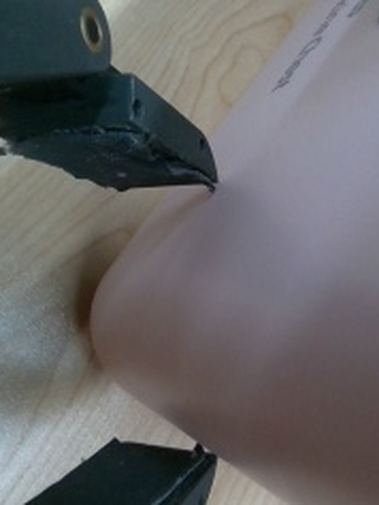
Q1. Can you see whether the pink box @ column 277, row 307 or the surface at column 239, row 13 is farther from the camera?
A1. surface at column 239, row 13

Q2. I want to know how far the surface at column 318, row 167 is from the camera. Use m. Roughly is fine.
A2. 0.07

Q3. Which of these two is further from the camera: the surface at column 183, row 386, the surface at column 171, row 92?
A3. surface at column 171, row 92

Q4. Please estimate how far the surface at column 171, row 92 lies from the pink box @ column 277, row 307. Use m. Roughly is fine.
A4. 0.10

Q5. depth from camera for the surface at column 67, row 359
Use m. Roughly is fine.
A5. 0.13

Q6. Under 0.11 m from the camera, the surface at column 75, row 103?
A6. yep

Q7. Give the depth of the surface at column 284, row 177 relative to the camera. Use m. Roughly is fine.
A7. 0.08

